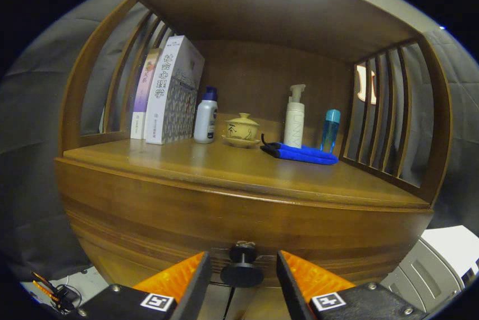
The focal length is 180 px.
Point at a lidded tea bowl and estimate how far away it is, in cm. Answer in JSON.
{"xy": [241, 130], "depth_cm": 36.5}
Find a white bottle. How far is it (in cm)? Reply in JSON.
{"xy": [206, 115], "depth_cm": 34.4}
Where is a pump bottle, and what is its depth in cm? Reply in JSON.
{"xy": [295, 117], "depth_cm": 38.7}
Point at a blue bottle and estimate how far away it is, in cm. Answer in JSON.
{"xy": [329, 130], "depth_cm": 38.1}
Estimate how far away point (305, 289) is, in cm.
8.3
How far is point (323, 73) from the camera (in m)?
0.412
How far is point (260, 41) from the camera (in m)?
0.385
